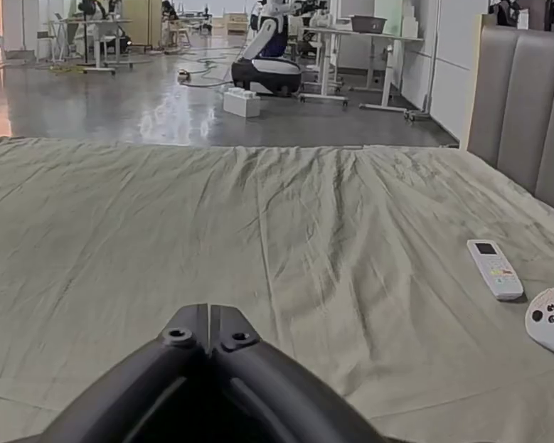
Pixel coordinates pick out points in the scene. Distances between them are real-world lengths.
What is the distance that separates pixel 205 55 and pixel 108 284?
6.169 m

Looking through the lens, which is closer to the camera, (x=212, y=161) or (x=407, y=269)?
(x=407, y=269)

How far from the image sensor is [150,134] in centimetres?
268.3

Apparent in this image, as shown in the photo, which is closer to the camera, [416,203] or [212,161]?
[416,203]

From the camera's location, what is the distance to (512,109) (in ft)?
2.709

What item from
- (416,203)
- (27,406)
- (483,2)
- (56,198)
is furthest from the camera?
(483,2)

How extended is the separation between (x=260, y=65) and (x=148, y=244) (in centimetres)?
349.2

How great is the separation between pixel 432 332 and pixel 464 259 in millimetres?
182

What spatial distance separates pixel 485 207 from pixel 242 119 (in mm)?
2605

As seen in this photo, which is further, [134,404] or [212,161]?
[212,161]

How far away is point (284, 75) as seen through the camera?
3.735 m

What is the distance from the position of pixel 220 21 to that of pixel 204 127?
4201mm

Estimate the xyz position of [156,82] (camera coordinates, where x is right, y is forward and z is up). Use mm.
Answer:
(-1380, 4311, 1586)

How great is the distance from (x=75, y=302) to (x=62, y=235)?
0.164 metres

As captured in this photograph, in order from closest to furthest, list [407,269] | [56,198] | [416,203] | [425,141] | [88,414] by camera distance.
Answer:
1. [88,414]
2. [407,269]
3. [56,198]
4. [416,203]
5. [425,141]

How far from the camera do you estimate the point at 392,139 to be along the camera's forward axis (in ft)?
9.396

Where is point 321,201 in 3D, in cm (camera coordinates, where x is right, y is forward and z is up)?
(8.1, 74.1, 3.5)

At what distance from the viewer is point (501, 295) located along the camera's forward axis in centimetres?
49.7

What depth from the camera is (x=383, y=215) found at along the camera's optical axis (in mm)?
706

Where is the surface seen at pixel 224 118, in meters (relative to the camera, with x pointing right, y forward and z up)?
(-0.412, 3.104, 0.814)

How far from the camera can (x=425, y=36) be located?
128.86 inches

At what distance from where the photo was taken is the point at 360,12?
503.0 centimetres

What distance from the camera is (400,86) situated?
13.390 feet
